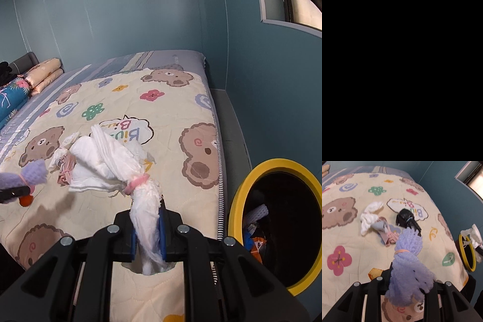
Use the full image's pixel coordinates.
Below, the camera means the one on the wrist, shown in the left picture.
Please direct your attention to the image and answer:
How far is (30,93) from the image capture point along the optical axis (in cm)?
113.2

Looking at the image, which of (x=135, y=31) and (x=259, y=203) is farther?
(x=135, y=31)

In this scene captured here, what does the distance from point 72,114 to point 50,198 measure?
38.2 centimetres

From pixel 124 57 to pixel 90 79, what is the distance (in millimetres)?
595

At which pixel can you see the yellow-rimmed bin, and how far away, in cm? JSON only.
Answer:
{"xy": [244, 198], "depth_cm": 21.6}

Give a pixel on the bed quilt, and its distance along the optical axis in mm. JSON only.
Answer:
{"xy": [171, 111], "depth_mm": 426}

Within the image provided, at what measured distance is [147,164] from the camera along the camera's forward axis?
1.037ft

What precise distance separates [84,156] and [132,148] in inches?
1.79

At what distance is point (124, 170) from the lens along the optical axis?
11.1 centimetres

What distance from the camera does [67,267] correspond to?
1.82 inches

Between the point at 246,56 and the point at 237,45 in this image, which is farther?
the point at 237,45

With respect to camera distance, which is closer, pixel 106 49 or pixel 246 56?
pixel 246 56

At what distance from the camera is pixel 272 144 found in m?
0.61

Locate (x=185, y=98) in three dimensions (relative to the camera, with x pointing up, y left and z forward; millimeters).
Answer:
(202, -83, 466)

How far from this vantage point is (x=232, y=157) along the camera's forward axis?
0.95 m

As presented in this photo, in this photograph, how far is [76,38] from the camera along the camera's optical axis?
3.926 feet

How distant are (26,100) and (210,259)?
6.339ft

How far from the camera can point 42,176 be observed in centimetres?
21.4

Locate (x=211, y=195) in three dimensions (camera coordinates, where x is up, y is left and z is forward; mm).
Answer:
(-61, -91, 257)
